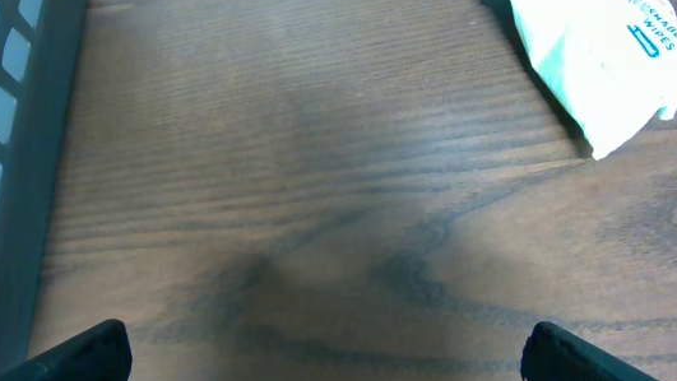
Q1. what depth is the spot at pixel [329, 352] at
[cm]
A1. 17.6 cm

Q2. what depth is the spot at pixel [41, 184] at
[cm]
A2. 21.0 cm

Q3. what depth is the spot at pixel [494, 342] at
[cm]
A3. 17.1 cm

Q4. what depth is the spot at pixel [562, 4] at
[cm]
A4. 20.1 cm

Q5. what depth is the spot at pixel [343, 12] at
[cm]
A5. 25.4 cm

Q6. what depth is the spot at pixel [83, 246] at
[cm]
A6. 21.0 cm

